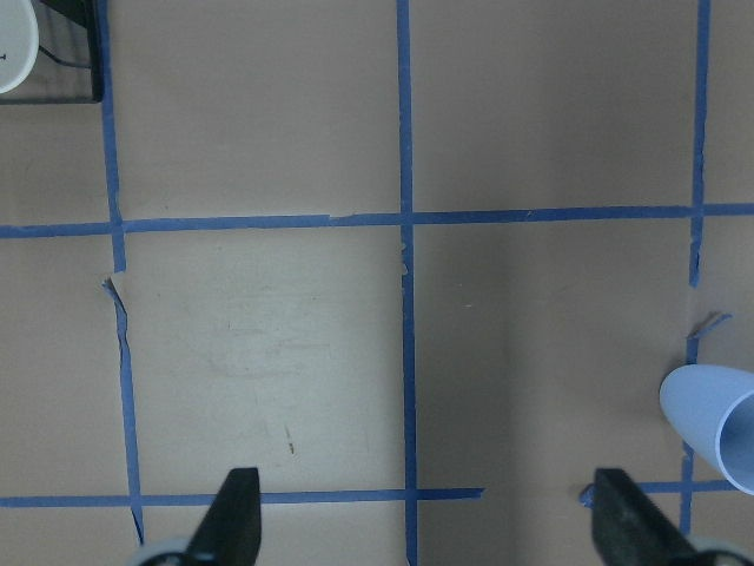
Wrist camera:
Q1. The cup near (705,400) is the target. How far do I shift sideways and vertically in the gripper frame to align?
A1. 22.3 centimeters right, then 5.3 centimeters down.

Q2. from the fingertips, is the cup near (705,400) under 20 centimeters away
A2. No.

